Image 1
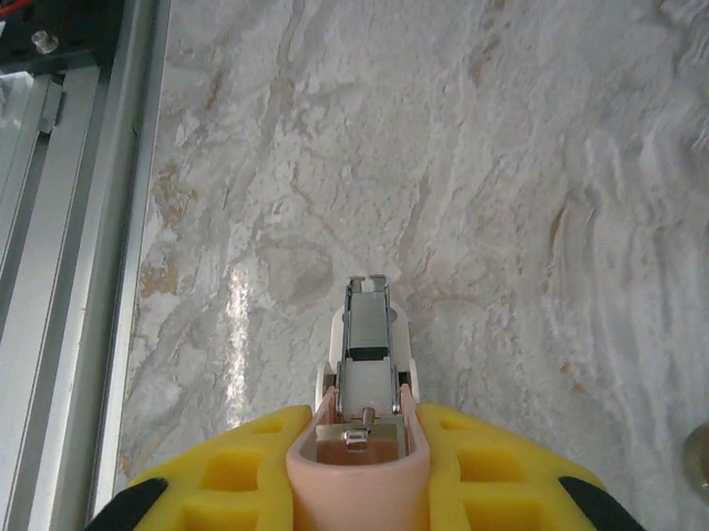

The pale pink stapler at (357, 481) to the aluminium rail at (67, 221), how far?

about 0.214 metres

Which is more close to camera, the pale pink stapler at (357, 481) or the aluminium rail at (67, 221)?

the pale pink stapler

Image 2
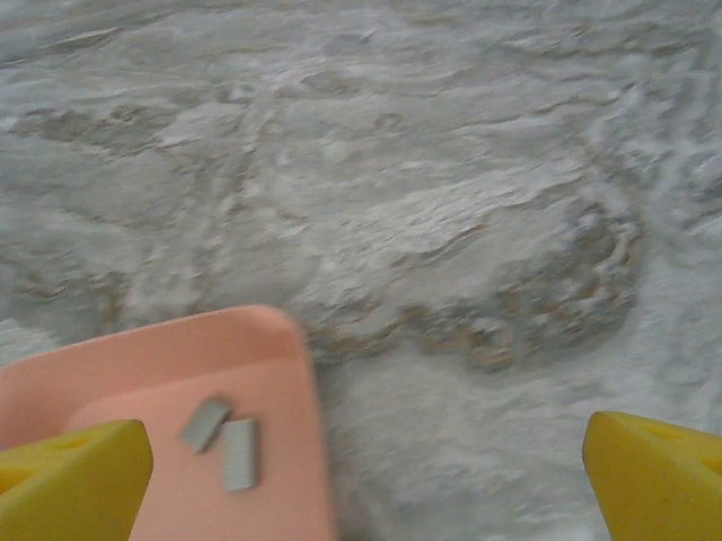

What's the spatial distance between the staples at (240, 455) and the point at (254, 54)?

about 0.256 metres

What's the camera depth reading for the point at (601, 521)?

about 0.153 metres

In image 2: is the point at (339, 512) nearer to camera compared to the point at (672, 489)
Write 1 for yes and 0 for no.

0

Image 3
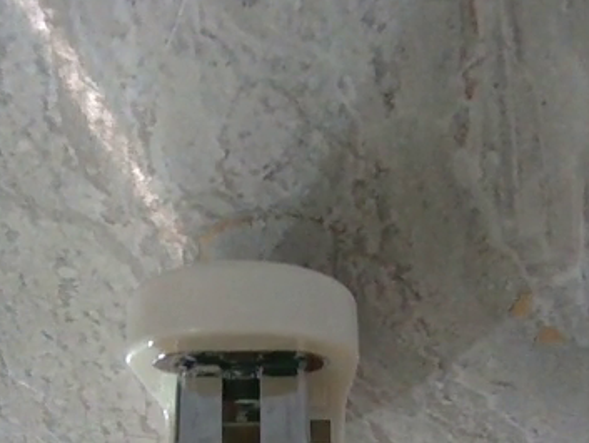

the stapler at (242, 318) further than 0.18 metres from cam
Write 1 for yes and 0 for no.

0

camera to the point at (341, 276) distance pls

about 0.107 metres

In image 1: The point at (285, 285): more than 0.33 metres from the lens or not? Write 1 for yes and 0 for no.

0

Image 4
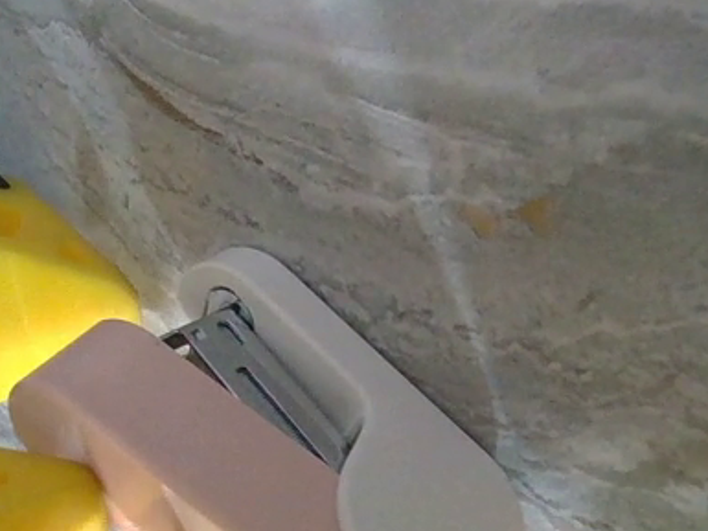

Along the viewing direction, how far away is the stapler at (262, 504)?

about 0.086 metres

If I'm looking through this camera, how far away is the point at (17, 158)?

about 0.151 metres

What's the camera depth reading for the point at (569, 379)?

about 0.086 metres

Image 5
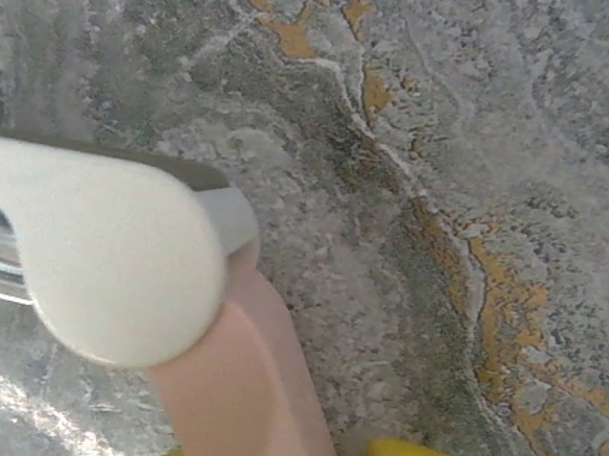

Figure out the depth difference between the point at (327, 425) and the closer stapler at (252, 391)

about 0.024 metres

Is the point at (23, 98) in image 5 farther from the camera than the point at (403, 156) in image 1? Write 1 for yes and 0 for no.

0

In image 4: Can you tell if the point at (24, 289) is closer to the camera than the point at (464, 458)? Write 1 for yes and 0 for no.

0

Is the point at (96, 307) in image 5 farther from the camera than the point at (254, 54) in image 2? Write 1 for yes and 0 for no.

0

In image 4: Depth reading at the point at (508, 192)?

about 0.082 metres

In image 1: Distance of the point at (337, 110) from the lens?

about 0.216 metres

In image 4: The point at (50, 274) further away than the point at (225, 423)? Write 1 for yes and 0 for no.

1

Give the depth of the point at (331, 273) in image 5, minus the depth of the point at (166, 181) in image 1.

-0.121 metres

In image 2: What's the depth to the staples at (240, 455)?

about 0.173 metres

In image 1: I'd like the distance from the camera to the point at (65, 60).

about 0.250 metres

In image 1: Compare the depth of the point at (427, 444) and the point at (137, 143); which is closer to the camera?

the point at (427, 444)

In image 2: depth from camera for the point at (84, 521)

about 0.074 metres

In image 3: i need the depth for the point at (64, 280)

about 0.112 metres

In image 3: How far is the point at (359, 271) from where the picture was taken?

about 0.107 metres

